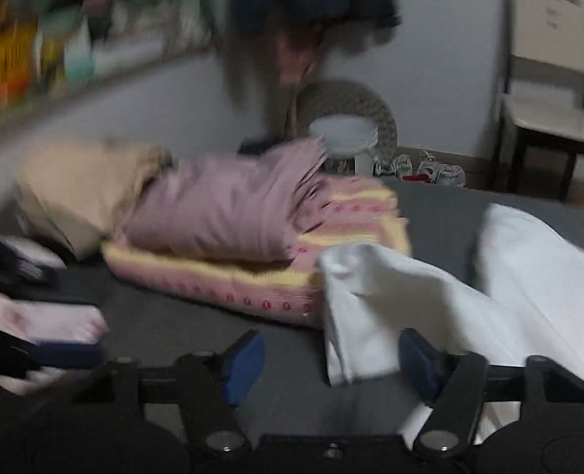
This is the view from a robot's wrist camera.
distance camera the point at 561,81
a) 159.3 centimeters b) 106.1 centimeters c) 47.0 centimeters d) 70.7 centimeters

b

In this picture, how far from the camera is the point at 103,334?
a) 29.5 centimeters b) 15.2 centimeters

a

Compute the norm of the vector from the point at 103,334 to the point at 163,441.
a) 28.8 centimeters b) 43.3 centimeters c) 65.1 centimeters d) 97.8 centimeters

a

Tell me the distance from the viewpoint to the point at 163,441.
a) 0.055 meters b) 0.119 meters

a

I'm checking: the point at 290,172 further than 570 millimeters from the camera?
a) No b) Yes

a

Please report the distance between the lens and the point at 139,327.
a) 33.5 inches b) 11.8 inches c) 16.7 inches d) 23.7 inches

b

